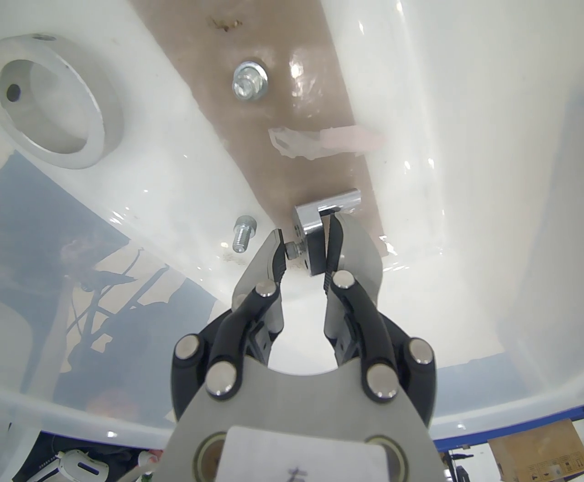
(1) From the camera, how far is the white bin at (457, 181)? Tell me briefly.
Solution: About 4.8 inches.
(2) How far back from the lens is the chrome block at (312, 256)? Tell me briefly.
Solution: Roughly 5.0 inches.
(3) pixel (178, 65) or pixel (423, 226) nearer to camera
Tell me briefly.
Solution: Going with pixel (178, 65).
(4) distance camera pixel (405, 238)
Tell me briefly.
Solution: That's 6.0 inches.
(5) Distance of pixel (296, 171) from the lens? Tell me briefly.
Solution: Somewhere near 4.4 inches.
(6) Say the depth of pixel (126, 217). Tell me briefly.
Solution: Roughly 4.8 inches.
(7) How far away from the viewer does pixel (185, 293) sit? Tell me briefly.
Solution: Approximately 6.7 inches.
